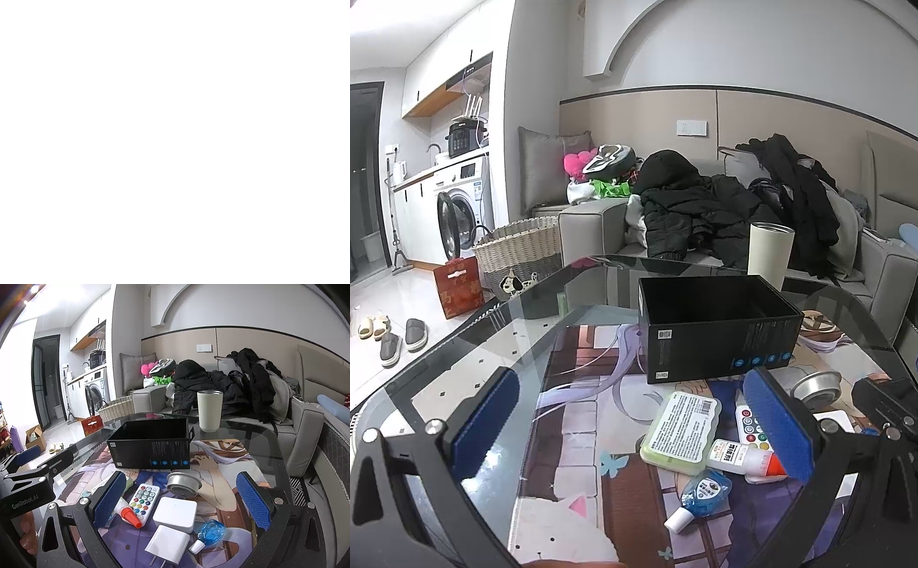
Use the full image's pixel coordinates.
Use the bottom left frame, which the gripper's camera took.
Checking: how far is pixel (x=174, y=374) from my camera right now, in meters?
1.273
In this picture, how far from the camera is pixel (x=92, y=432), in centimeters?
131.2
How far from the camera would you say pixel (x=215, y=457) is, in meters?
0.310
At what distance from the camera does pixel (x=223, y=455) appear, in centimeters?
31.7
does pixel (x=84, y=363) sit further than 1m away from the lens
yep
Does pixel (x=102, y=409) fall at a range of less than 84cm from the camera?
nope
